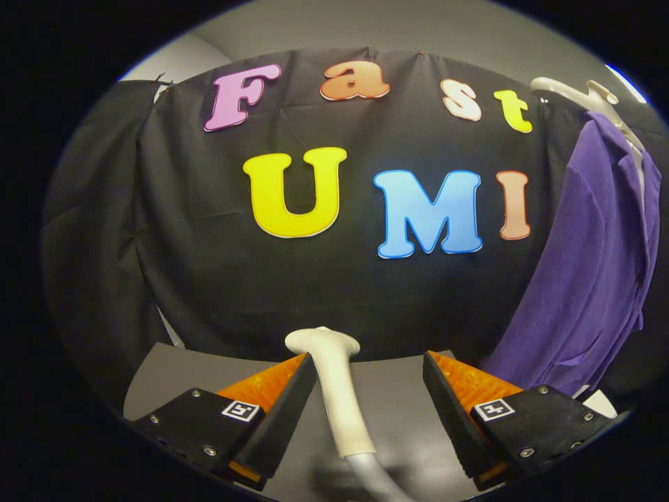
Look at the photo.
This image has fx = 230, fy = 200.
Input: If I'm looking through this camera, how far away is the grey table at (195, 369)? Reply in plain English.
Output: Relative to the camera, the grey table at (195, 369) sits at a depth of 27.4 cm.
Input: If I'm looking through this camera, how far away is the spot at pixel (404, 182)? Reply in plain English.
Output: Relative to the camera, the spot at pixel (404, 182) sits at a depth of 63.4 cm.
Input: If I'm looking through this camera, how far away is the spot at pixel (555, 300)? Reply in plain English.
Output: Relative to the camera, the spot at pixel (555, 300) sits at a depth of 15.8 cm.
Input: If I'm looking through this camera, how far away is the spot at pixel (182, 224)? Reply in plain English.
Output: Relative to the camera, the spot at pixel (182, 224) sits at a depth of 61.9 cm.
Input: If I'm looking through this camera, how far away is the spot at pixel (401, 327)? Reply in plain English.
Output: Relative to the camera, the spot at pixel (401, 327) sits at a depth of 75.2 cm.
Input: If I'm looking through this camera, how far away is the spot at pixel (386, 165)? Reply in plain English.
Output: Relative to the camera, the spot at pixel (386, 165) sits at a depth of 62.8 cm.
